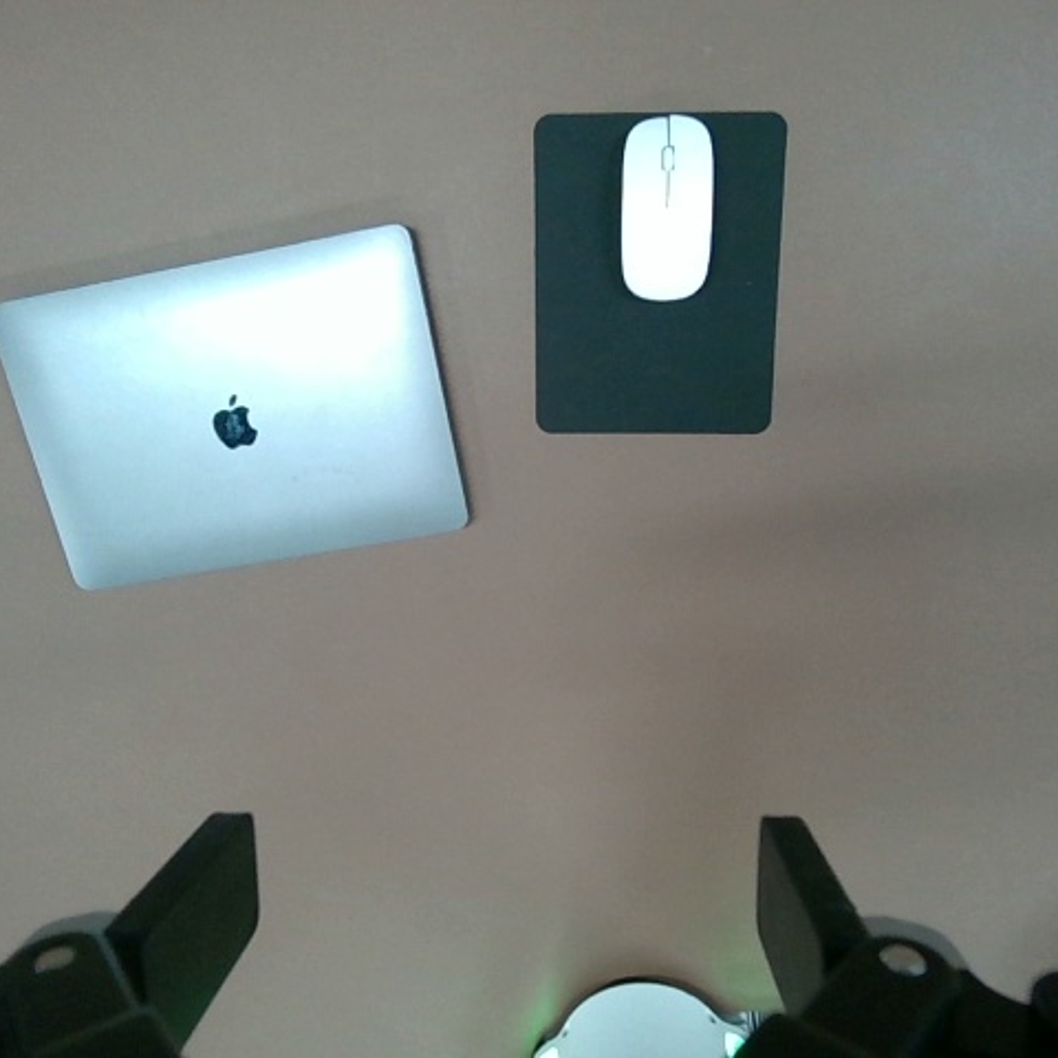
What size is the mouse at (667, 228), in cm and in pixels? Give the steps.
Physical size ≈ 11.4 cm
Opposite edges: (667, 115), (667, 300)
Size in pixels = 300 - 115 = 185 px
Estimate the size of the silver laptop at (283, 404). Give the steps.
Physical size ≈ 30.4 cm
Opposite edges: (34, 455), (436, 374)
Size in pixels = sqrt((436 - 34)^2 + (455 - 374)^2) = 410 px
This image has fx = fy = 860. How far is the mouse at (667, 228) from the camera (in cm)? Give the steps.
Distance from the camera = focal length * physical size / size in pixels = 860 * 11.4 / 185 = 53.0 cm
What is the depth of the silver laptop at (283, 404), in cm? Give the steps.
Distance from the camera = focal length * physical size / size in pixels = 860 * 30.4 / 410 = 63.8 cm
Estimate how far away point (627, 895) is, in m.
0.701
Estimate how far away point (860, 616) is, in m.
0.635
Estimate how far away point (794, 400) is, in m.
0.597
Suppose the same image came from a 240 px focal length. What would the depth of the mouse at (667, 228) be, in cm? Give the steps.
Distance from the camera = focal length * physical size / size in pixels = 240 * 11.4 / 185 = 14.8 cm
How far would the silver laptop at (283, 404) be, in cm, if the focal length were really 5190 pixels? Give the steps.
Distance from the camera = focal length * physical size / size in pixels = 5190 * 30.4 / 410 = 384.8 cm
